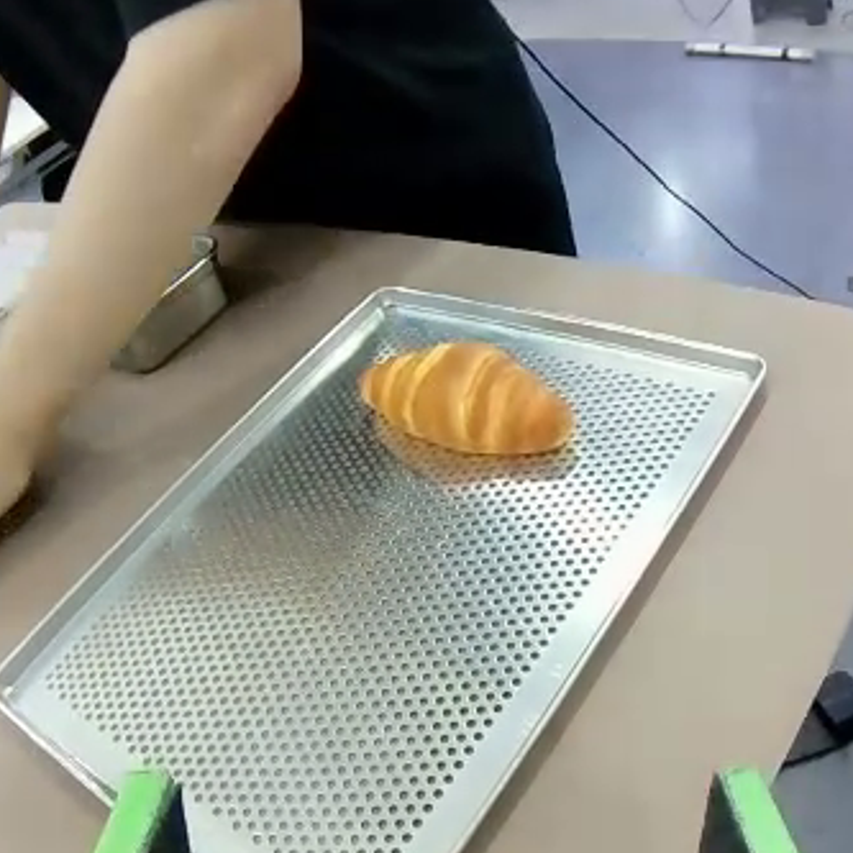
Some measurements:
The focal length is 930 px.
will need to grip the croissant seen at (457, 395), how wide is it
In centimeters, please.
Maybe 6.4 cm.

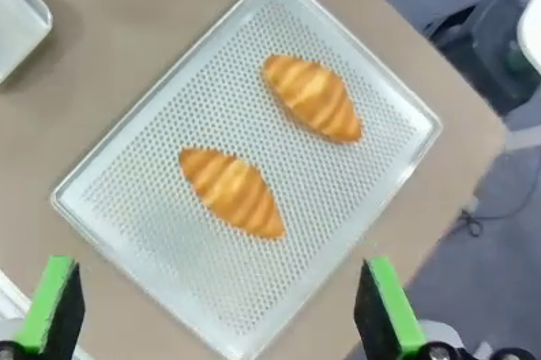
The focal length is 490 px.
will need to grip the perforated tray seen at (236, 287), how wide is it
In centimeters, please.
Maybe 40.8 cm.

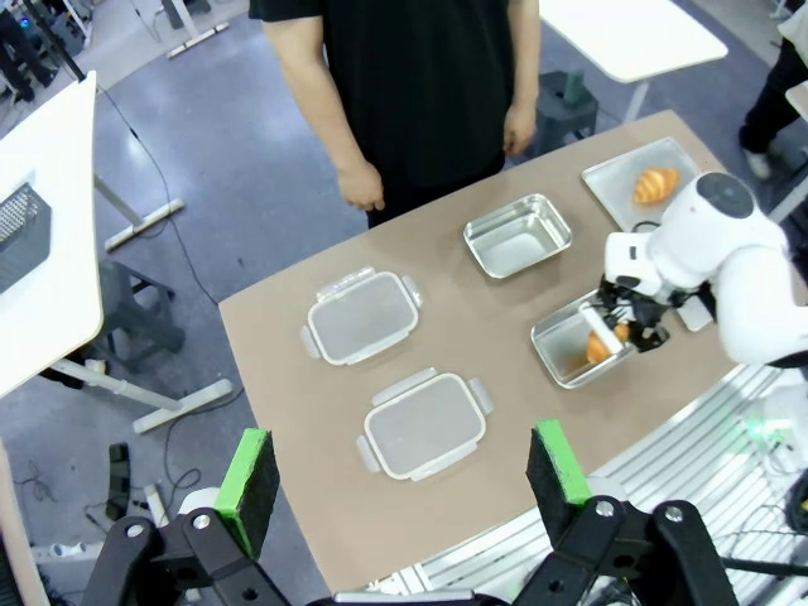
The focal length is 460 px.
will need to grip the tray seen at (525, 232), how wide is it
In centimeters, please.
Maybe 12.1 cm.

